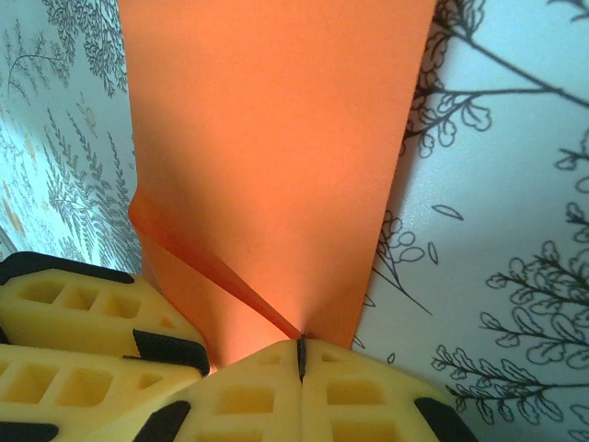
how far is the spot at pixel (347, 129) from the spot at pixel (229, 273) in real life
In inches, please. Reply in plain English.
Straight-line distance, the spot at pixel (229, 273) to the spot at pixel (347, 129): 2.3 inches.
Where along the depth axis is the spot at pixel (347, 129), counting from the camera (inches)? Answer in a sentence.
From where the picture was taken, the spot at pixel (347, 129) is about 2.5 inches away.
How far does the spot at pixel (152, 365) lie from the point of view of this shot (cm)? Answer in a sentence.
From the viewpoint of this photo, the spot at pixel (152, 365) is 9.7 centimeters away.
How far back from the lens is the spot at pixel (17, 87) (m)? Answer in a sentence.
The spot at pixel (17, 87) is at a depth of 0.209 meters.
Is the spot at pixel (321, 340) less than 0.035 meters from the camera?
No
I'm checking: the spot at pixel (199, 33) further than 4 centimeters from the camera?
Yes
